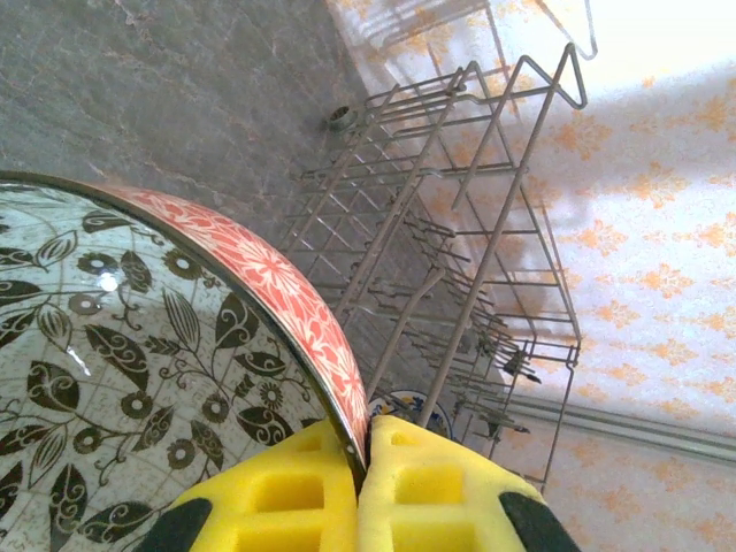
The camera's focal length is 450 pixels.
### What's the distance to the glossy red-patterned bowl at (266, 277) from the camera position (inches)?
Its depth is about 3.1 inches.

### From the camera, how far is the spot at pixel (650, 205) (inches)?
I'd say 19.2 inches.

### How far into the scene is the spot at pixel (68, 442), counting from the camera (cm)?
13.1 centimetres, roughly.

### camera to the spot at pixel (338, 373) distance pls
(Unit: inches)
Roughly 3.2 inches from the viewpoint.

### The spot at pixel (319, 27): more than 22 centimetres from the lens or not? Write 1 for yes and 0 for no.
1

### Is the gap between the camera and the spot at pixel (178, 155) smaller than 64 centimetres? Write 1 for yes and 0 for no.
1

